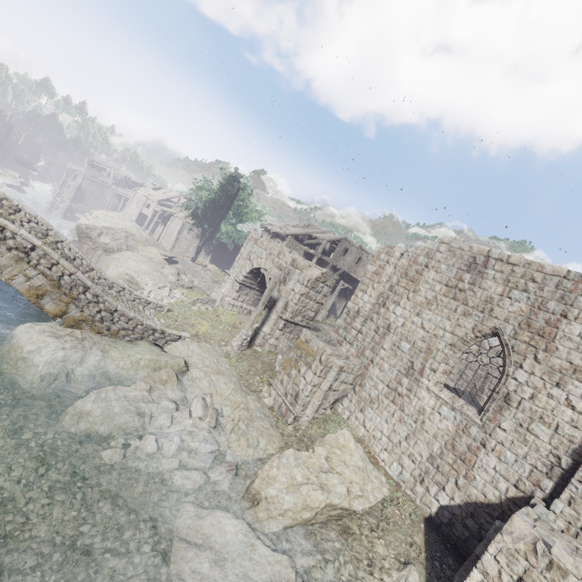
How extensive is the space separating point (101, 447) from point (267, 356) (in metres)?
9.14

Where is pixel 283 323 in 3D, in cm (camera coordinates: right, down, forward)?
(-47, 196, 1767)

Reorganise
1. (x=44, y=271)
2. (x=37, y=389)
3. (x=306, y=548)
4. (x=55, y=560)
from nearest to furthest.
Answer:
(x=55, y=560) < (x=306, y=548) < (x=37, y=389) < (x=44, y=271)

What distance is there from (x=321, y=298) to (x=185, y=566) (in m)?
14.3

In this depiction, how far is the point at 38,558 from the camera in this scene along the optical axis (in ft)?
19.6

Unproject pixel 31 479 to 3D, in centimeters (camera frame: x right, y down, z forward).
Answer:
(-650, 472, 728)

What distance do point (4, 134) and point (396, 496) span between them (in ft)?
361

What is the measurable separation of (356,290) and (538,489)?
9537 millimetres

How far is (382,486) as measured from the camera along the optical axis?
360 inches

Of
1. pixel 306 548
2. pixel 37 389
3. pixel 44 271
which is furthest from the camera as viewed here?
pixel 44 271

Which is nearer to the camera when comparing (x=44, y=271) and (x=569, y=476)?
(x=569, y=476)

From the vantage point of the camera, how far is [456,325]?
11.6m

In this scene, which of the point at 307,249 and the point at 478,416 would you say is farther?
the point at 307,249

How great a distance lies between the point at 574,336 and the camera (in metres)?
9.12

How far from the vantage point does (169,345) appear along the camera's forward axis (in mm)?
14586

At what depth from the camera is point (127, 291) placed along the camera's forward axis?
651 inches

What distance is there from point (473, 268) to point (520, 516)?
8147mm

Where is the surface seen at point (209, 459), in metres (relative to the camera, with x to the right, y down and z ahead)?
(-2.62, 5.43, 9.38)

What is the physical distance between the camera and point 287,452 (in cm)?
881

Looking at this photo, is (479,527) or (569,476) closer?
(569,476)

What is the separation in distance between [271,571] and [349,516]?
3.24m

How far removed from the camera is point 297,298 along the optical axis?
1752cm

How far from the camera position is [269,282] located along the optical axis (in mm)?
16609
